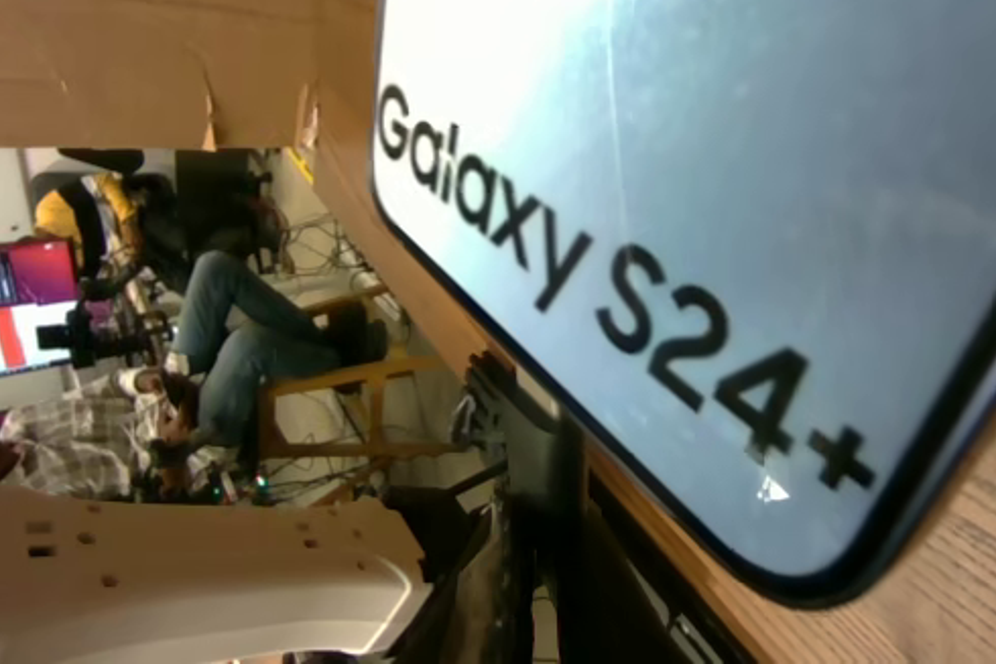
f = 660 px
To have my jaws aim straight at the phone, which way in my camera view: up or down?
Needs to go up.
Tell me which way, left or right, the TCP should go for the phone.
Should be right.
